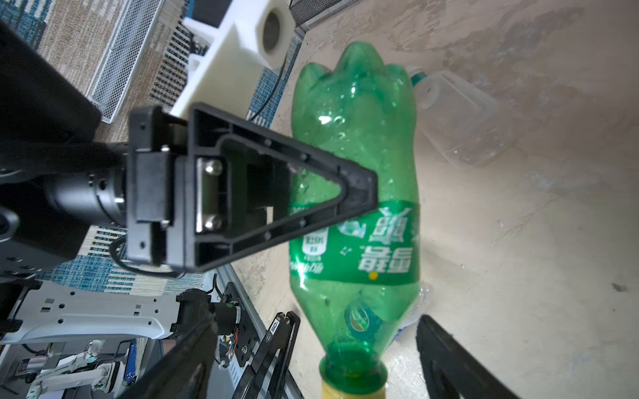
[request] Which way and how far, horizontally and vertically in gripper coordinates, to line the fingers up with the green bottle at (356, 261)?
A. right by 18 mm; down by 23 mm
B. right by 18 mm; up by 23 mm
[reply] B. right by 18 mm; up by 23 mm
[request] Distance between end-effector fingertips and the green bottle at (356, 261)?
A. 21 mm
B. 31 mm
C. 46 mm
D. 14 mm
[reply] B. 31 mm
